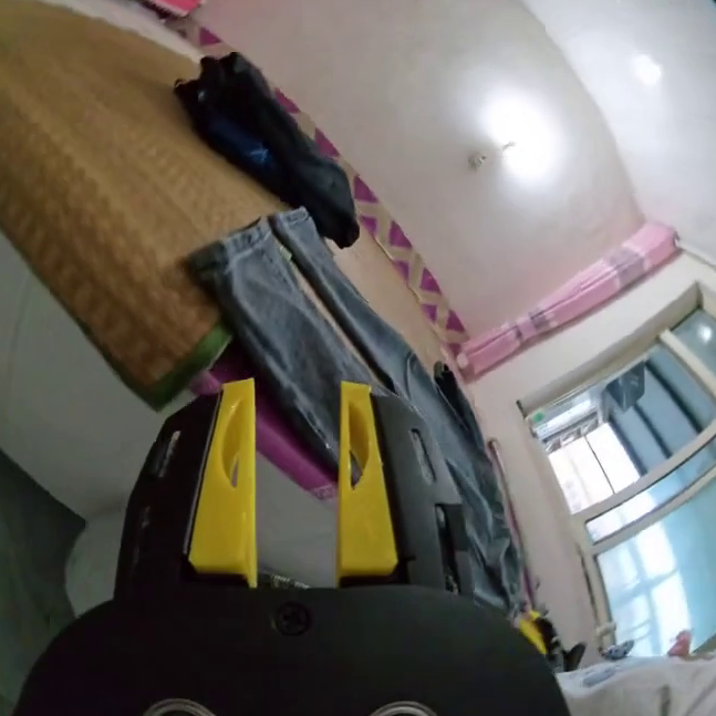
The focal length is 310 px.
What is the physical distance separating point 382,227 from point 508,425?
1.628 m

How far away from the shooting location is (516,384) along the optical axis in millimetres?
2200

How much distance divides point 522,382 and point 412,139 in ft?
6.042

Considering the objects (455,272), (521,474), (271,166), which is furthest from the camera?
(455,272)

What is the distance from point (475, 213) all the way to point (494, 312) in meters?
0.839

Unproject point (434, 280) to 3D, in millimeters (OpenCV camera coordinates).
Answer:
(611, -610, 2411)

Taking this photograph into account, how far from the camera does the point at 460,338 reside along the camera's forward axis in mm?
2687

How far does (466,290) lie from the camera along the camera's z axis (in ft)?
7.997

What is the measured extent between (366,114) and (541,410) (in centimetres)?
229.2

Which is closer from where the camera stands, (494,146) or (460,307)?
(494,146)

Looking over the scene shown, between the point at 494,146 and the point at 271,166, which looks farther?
the point at 494,146

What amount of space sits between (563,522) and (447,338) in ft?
5.619

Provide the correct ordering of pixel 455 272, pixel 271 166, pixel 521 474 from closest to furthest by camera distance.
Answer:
pixel 271 166
pixel 521 474
pixel 455 272

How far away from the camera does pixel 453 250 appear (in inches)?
88.89

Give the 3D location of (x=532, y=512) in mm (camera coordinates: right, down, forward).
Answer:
(1039, 850, 1516)

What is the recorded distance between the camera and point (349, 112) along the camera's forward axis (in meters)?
1.651

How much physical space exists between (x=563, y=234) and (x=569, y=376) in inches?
43.43

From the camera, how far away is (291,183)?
0.477 meters

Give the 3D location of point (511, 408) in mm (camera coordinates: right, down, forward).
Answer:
(1108, 342, 2084)

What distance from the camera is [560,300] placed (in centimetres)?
220.0

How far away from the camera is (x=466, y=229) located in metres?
2.154

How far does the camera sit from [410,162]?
187.4 cm
